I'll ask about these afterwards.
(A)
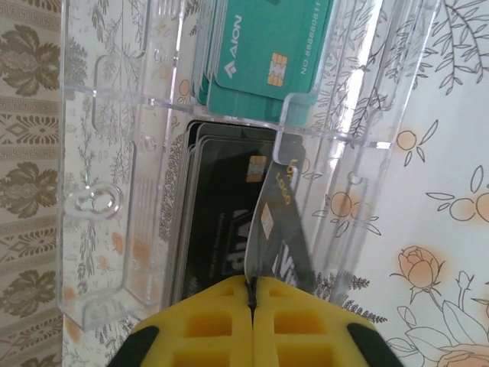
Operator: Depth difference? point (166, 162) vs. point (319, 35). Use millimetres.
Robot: By about 109 mm.
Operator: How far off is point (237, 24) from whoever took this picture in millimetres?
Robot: Somewhere near 97 mm.
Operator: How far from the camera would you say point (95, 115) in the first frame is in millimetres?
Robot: It's roughly 281 mm from the lens.
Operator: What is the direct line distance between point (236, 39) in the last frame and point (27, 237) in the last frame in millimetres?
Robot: The distance is about 386 mm.
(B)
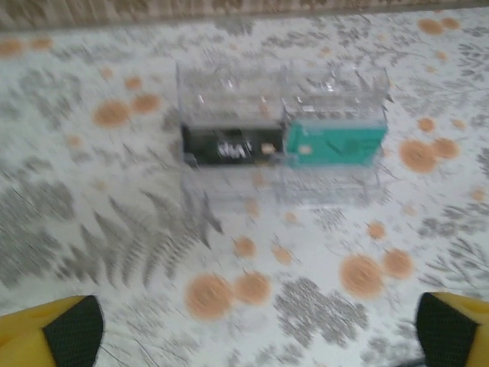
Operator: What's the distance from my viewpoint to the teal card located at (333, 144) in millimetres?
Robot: Around 319 mm.
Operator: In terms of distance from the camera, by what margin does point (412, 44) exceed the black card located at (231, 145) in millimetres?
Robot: Close to 185 mm.
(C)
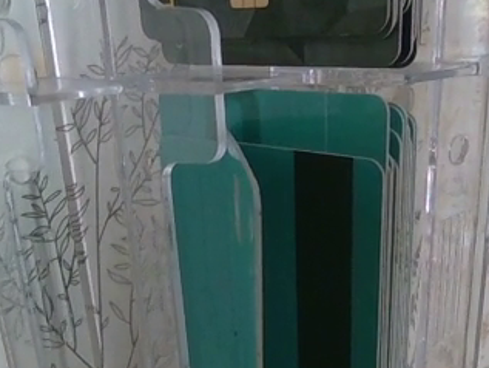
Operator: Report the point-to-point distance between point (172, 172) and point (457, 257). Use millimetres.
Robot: About 207 mm, straight-line.
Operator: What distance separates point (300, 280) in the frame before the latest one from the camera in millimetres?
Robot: About 310 mm.
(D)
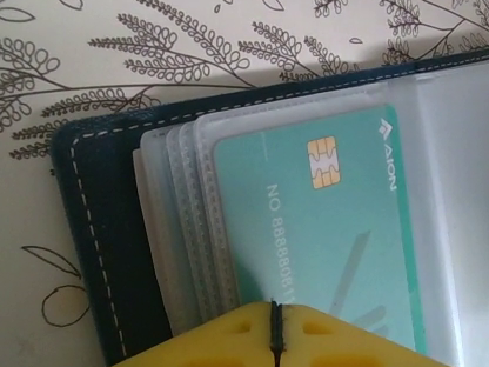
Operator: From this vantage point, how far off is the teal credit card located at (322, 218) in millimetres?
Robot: The teal credit card located at (322, 218) sits about 104 mm away.
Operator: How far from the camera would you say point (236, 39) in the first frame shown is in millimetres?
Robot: Around 98 mm.
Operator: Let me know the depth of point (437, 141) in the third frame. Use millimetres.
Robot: Around 252 mm.
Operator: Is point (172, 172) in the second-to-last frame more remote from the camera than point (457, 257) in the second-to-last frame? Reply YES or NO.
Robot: NO.
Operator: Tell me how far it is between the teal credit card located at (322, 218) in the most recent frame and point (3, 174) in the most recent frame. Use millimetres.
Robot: It comes to 65 mm.
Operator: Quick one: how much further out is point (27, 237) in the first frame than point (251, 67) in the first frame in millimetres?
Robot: My estimate is 251 mm.
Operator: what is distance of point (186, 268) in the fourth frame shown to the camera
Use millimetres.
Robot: I'd estimate 89 mm.
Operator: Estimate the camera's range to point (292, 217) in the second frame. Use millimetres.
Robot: Maybe 341 mm.
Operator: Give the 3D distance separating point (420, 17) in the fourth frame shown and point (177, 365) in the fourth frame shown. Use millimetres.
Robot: The distance is about 125 mm.
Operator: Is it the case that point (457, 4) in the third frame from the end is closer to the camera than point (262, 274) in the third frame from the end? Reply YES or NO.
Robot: NO.
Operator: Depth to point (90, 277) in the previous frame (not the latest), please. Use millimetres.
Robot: Its depth is about 156 mm.
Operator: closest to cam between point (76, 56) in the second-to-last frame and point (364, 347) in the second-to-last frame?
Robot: I'd say point (364, 347) in the second-to-last frame.
